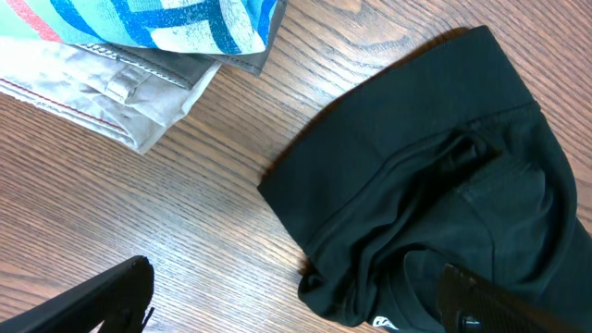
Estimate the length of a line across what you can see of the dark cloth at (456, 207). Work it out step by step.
Actual size ≈ 18.6 cm
Opposite edges: (311, 263), (569, 165)
Size in pixels = √((569 - 311)² + (263 - 165)²) = 276 px
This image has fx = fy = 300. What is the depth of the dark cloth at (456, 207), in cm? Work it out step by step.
Depth = focal length · actual size / size in pixels = 300 · 18.6 / 276 = 20.2 cm
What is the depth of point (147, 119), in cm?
16.9
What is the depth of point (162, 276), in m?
0.230
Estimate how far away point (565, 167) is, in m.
0.199
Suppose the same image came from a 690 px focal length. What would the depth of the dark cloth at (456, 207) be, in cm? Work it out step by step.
Depth = focal length · actual size / size in pixels = 690 · 18.6 / 276 = 46.5 cm
